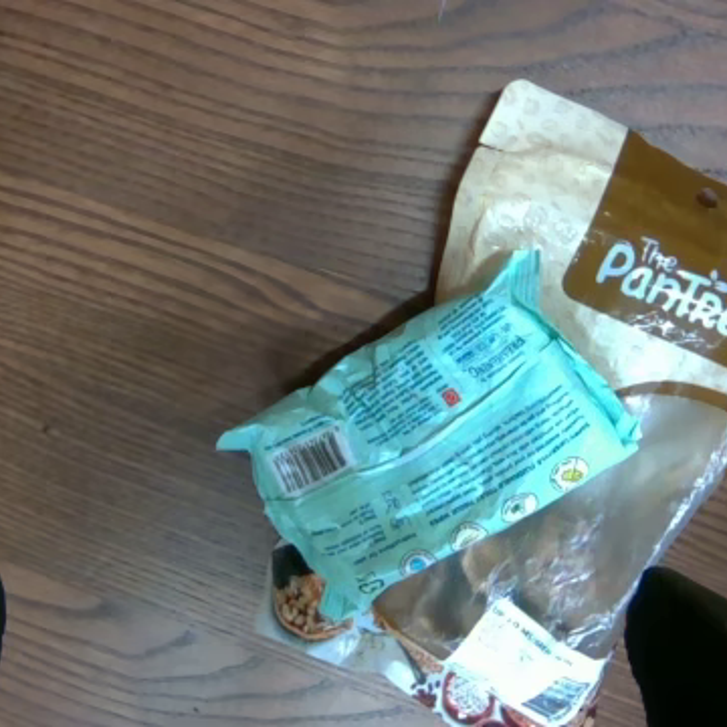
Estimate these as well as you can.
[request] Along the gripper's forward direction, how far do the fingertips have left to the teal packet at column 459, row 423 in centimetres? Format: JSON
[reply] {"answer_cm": 11.4}
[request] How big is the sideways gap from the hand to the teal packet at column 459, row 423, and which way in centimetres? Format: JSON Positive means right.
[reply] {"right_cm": 5.0}
